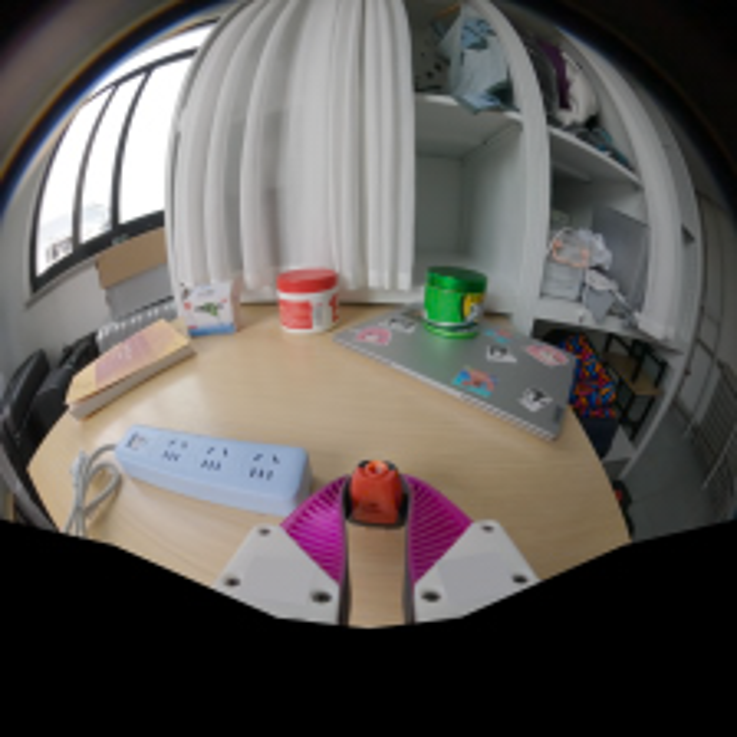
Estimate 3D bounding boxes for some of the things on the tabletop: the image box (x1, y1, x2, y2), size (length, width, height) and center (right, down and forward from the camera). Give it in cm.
1. white power strip: [115, 424, 313, 517]; [19.2, 4.5, 3.3]; [-13.6, 8.2, 18.8] cm

